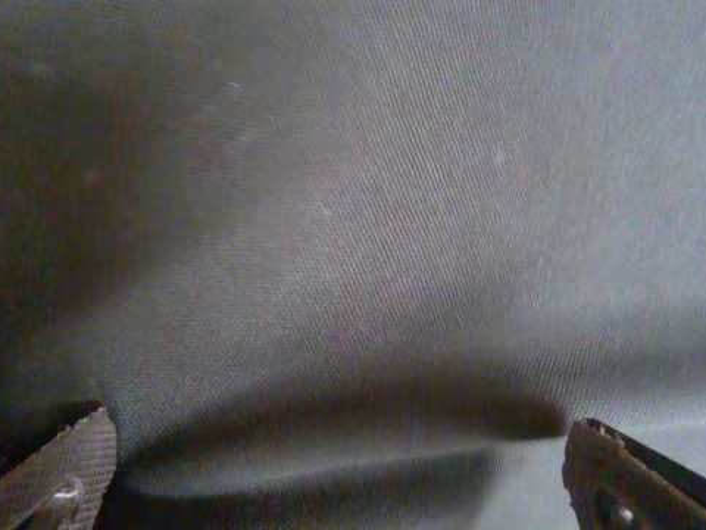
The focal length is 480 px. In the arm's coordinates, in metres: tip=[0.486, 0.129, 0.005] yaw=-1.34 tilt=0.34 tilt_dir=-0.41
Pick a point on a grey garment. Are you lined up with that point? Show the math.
Grey garment: at (374, 234)
Spot straight below the gripper: (326, 408)
Error right in the picture: about 0.010 m
Error up in the picture: about 0.039 m
Picture right, in the arm's axes = (cos(yaw), sin(yaw)) = (cos(-1.34), sin(-1.34)) = (0.229, -0.973)
Picture up, in the arm's axes = (-sin(yaw), cos(yaw)) = (0.973, 0.229)
Move = error right * picture right + error up * picture up = 0.010 * (0.229, -0.973) + 0.039 * (0.973, 0.229) = (0.040, -0.001) m
Goal = tip + move = (0.486, 0.129) + (0.040, -0.001) = (0.526, 0.128) m
Distance to move = sqrt(0.040^2 + (-0.001)^2) = 0.040 m
Lined up (within 0.02 m)? 0.040 >= 0.02, so no
